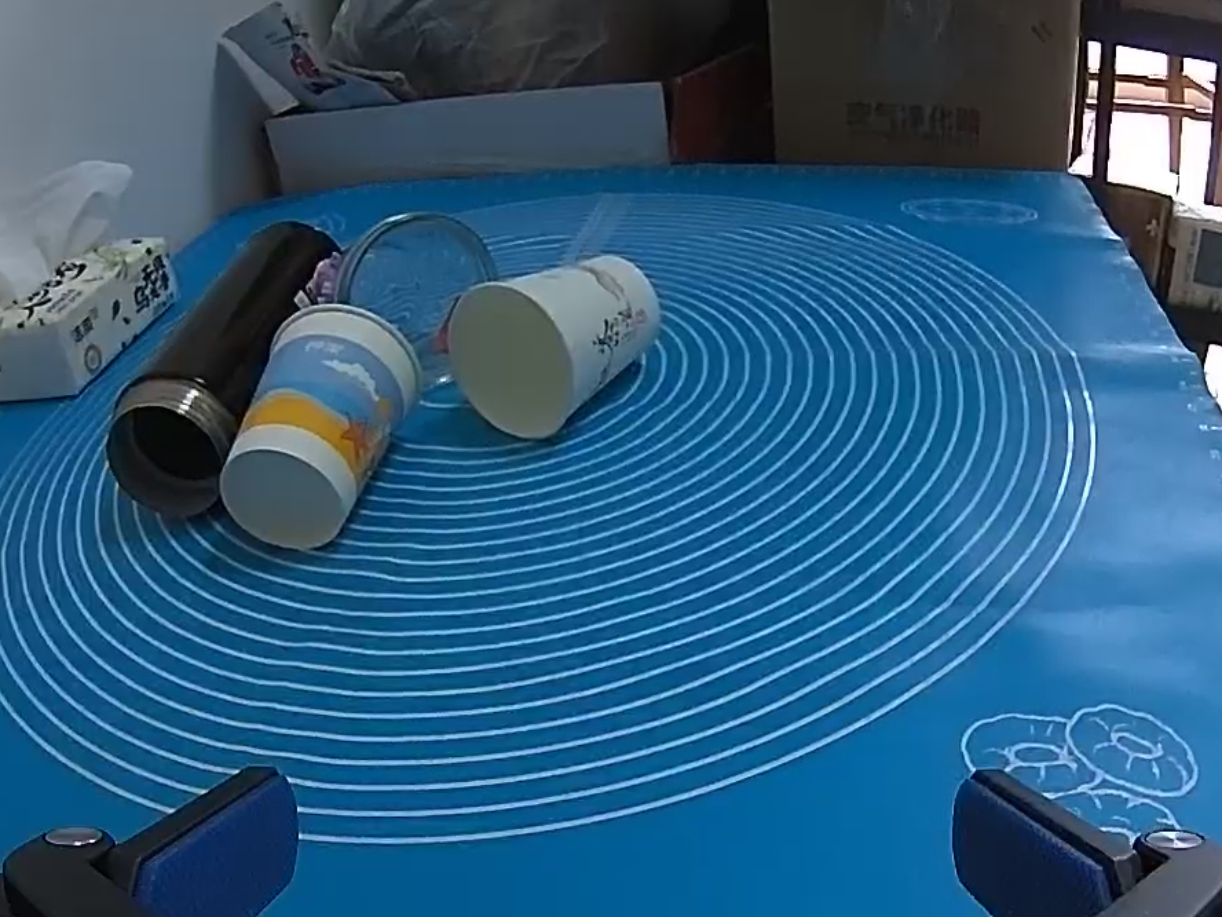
**Depth-wise, which is further back, the tissue box seen at (37, 346) or the white paper cup seen at (534, 346)?**
the tissue box

**Estimate the white paper cup seen at (534, 346)'s real width, not how big it looks in the image. Use cm.**
6.0 cm

**How much length does the white paper cup seen at (534, 346) have? Use cm.**
9.6 cm

